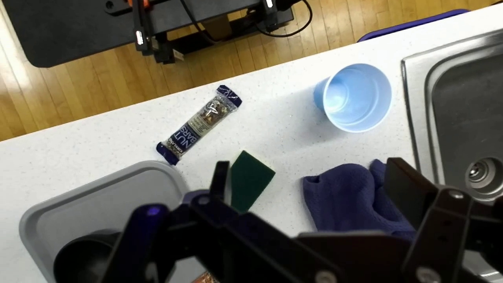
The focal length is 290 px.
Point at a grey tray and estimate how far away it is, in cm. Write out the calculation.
Location: (93, 208)
Endpoints: (29, 253), (169, 166)
Span in pixels = sqrt((169 - 29)^2 + (253 - 166)^2) = 165 px
Physical span: about 29.9 cm
Distance from the camera = focal length * physical span / span in pixels = 290 * 29.9 / 165 = 52.6 cm
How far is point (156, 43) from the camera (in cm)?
48.2
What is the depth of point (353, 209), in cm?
45.9
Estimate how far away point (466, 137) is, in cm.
64.4
